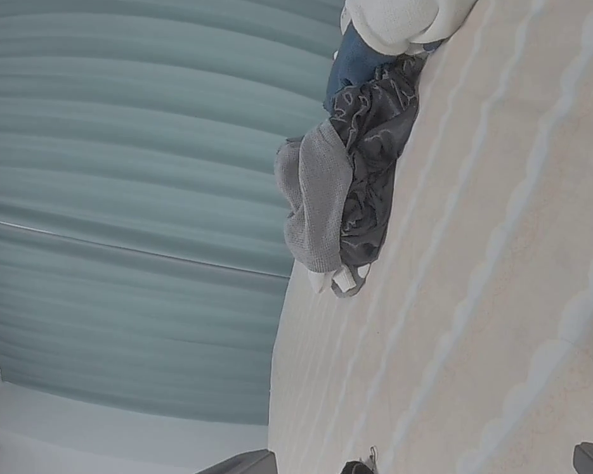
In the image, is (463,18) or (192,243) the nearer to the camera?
(463,18)

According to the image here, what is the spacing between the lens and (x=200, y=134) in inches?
64.82

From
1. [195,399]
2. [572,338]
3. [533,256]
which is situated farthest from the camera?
[195,399]

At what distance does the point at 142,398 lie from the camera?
8.466 feet

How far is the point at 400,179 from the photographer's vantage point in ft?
1.235

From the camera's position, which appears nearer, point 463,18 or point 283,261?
point 463,18

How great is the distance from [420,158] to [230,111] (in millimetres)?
1433

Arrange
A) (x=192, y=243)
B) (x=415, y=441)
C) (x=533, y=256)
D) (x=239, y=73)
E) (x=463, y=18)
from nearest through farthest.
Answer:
(x=533, y=256), (x=415, y=441), (x=463, y=18), (x=239, y=73), (x=192, y=243)

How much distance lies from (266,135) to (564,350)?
1.650 meters

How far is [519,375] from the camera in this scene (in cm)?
12.9

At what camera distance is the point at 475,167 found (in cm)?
21.7

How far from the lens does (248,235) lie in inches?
74.69

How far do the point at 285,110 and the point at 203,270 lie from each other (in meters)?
1.005

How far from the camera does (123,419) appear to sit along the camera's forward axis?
257.7cm

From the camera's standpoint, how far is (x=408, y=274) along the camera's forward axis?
29.3 centimetres

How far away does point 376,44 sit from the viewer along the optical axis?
353mm

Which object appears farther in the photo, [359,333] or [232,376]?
[232,376]

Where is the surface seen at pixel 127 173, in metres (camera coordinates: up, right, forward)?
(0.334, -0.887, 1.739)

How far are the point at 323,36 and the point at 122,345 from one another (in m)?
2.280

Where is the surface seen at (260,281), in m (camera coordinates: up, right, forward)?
(-0.257, -0.220, 2.029)

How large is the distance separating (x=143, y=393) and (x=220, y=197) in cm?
183.6

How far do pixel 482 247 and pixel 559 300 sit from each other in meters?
0.076

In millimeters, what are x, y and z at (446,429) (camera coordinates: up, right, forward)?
(-128, 93, 178)
